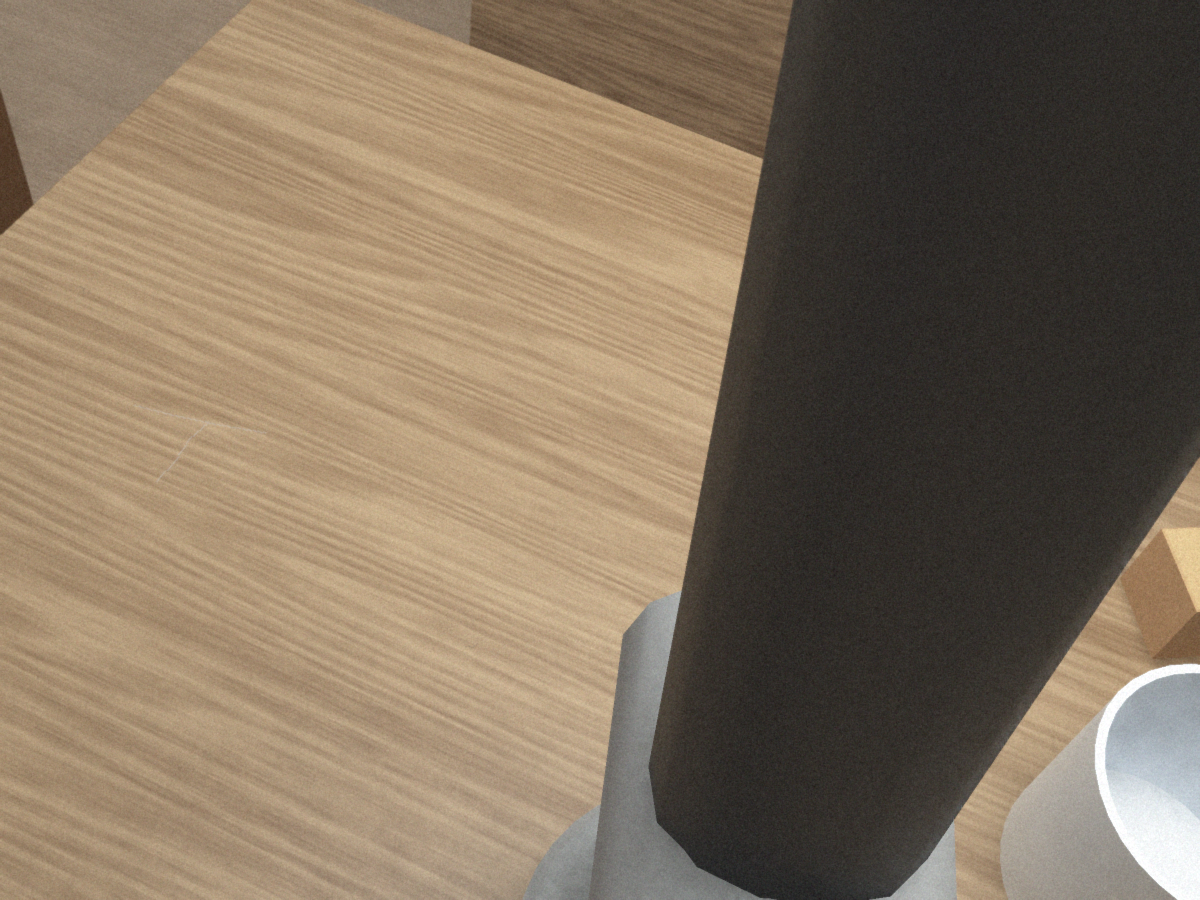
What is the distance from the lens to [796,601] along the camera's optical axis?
0.194 meters

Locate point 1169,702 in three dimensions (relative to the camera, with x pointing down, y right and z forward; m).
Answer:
(0.084, 0.190, 0.453)

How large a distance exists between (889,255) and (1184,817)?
42.2 centimetres

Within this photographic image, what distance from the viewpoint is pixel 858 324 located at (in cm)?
14.9

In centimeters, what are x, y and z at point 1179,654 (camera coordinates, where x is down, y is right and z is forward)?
(8.0, 22.7, 53.1)

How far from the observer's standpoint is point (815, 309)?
15.6 cm

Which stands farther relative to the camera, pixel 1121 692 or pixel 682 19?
pixel 682 19

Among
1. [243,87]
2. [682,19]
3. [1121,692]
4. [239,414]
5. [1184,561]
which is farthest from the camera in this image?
[682,19]

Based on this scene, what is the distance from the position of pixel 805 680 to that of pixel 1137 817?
33.8cm

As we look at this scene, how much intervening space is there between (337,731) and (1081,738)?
24.9 centimetres

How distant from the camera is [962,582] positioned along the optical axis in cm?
17.5

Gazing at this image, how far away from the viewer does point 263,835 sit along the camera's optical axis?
44.9 cm

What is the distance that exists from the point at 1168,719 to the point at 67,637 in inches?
15.14

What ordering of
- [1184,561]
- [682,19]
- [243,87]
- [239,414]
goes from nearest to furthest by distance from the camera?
[1184,561] < [239,414] < [243,87] < [682,19]

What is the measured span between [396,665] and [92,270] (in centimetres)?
23.1

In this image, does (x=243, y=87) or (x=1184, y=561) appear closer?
(x=1184, y=561)

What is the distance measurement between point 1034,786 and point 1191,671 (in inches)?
2.69

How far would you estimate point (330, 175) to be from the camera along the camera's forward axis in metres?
0.636

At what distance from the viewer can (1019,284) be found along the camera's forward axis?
133mm

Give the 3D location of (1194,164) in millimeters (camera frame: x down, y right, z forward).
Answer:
(-25, 52, 119)

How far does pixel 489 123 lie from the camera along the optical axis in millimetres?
671

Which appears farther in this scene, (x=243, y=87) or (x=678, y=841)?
(x=243, y=87)

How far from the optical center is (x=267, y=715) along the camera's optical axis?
0.474 m
